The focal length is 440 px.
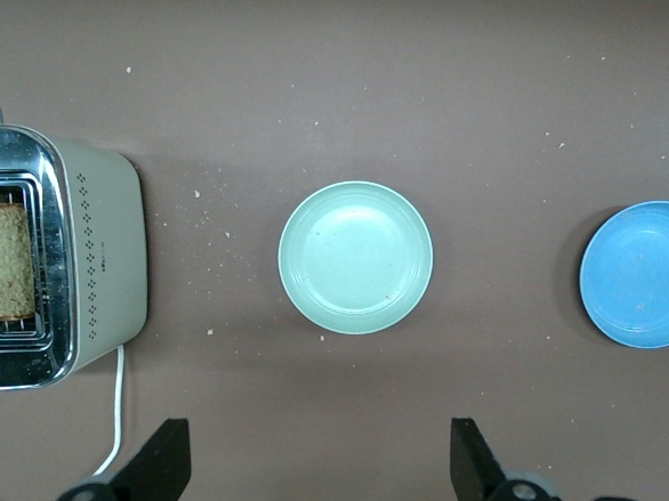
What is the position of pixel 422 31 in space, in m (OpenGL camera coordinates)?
(0.113, 0.280, -0.565)

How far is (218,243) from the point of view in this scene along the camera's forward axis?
59.1 cm

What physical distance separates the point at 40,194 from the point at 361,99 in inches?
14.65

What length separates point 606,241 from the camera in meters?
0.57

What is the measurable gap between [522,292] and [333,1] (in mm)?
452

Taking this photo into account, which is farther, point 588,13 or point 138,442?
point 138,442

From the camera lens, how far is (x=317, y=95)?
0.57 metres

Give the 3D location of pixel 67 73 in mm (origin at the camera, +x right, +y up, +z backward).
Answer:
(-339, 225, -575)

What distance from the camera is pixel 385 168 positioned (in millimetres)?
579

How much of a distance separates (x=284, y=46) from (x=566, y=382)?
0.59 m

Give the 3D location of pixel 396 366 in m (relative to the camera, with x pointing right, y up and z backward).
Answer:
(0.085, -0.160, -0.600)

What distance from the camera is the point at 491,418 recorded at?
0.60 metres

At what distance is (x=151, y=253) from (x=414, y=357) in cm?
38.0

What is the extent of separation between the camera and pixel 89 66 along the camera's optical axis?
0.57 meters

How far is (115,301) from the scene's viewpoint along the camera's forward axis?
0.50 m

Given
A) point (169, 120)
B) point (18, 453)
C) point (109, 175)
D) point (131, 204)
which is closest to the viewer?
point (109, 175)

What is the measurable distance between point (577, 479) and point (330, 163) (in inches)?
22.30

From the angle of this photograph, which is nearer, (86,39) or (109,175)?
(109,175)

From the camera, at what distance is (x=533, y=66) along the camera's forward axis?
0.57m

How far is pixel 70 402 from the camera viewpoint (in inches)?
23.99

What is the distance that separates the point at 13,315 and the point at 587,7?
73.8 centimetres

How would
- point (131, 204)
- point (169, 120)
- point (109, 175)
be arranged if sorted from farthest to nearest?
point (169, 120)
point (131, 204)
point (109, 175)

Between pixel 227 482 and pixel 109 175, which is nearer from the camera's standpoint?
pixel 109 175
